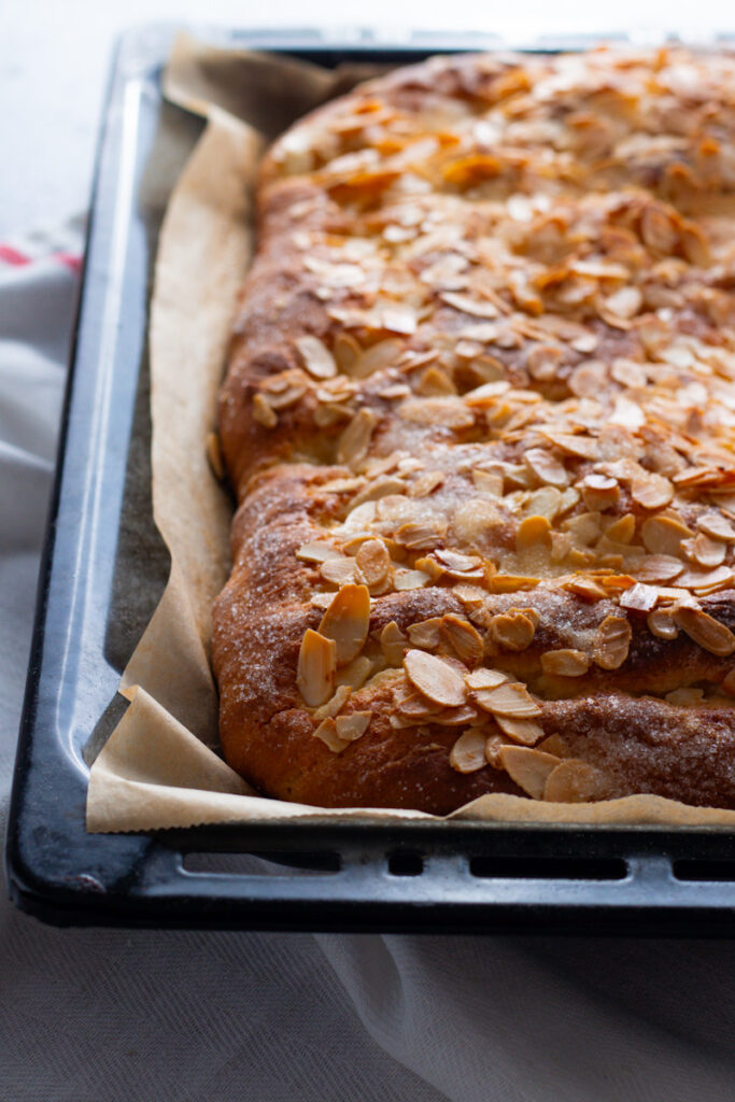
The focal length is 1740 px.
(1) How long is the sliced almond at <348, 622>, as best you can tell? A rough figure will do.
Solution: 2 cm or so.
(2) How long is the browned almond flake at <316, 668>, as best you can tell? A rough figure will do.
Solution: 2 cm or so.
(3) Tell me how wide the sliced almond at <348, 622> is. A rough figure will do.
Solution: Approximately 1 cm.
(4) open gripper how much for the browned almond flake at <316, 668>? A rough figure will do.
Solution: Approximately 1 cm.
